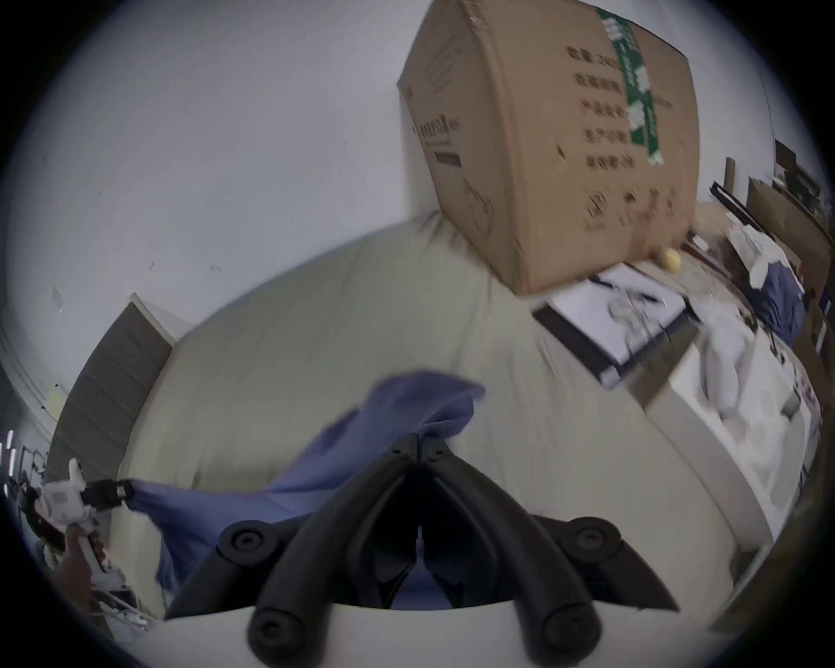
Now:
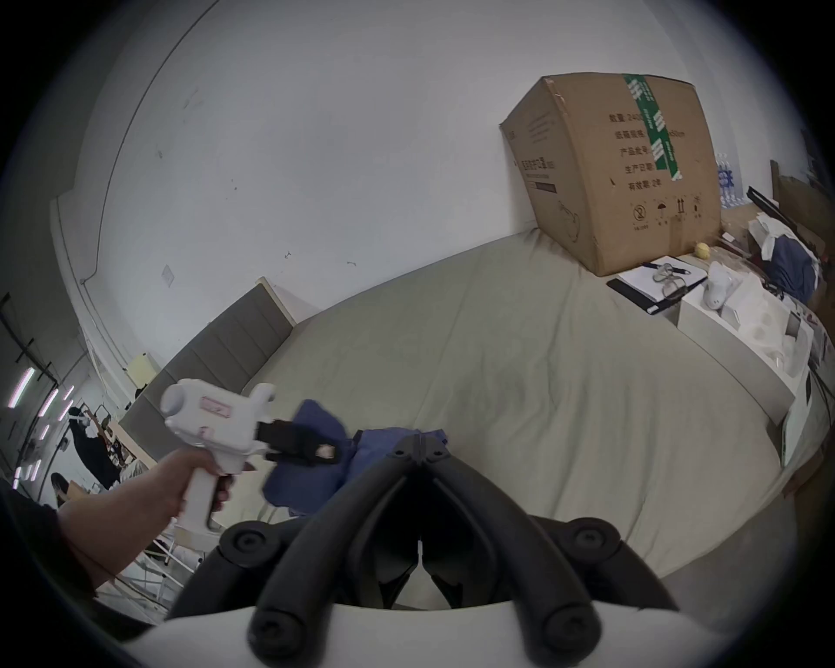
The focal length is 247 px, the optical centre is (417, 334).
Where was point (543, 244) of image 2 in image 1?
[442, 236]
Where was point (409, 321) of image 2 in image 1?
[257, 364]
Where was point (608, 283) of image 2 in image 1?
[535, 314]
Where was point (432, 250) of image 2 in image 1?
[306, 244]
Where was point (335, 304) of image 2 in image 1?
[209, 317]
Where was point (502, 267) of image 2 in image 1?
[381, 273]
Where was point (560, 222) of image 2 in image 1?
[466, 208]
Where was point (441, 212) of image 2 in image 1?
[315, 197]
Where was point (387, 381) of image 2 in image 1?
[225, 472]
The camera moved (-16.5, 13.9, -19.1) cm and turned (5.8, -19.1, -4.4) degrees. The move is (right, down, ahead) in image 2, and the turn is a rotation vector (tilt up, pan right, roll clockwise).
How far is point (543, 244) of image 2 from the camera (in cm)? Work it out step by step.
Match in image 1: (442, 236)
Lens distortion: too large to triangulate
Depth ≈ 80.0 cm
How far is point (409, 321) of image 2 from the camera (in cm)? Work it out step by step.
Match in image 1: (257, 364)
Lens distortion: too large to triangulate
Depth ≈ 75.2 cm
